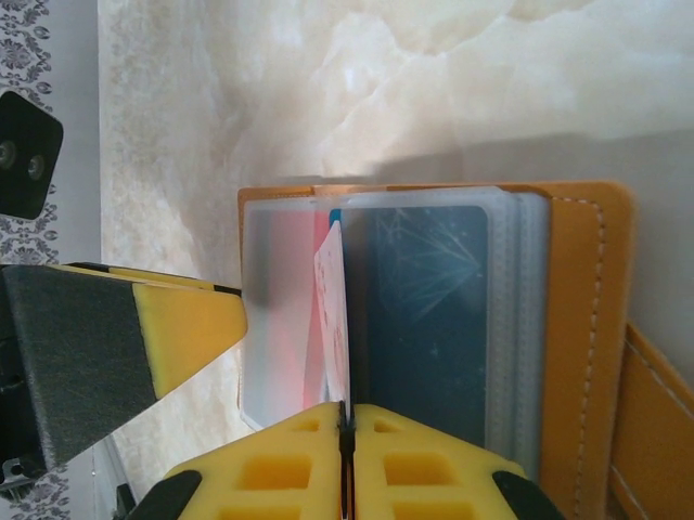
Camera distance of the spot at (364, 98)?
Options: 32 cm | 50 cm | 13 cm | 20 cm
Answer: 13 cm
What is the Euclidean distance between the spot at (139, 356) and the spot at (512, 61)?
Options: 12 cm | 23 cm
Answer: 12 cm
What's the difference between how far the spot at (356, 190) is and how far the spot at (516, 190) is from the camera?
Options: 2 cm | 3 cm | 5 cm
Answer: 5 cm
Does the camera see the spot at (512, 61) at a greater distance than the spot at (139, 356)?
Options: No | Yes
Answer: No
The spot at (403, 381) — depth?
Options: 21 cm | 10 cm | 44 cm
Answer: 10 cm
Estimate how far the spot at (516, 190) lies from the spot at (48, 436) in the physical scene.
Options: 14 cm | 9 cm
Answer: 14 cm
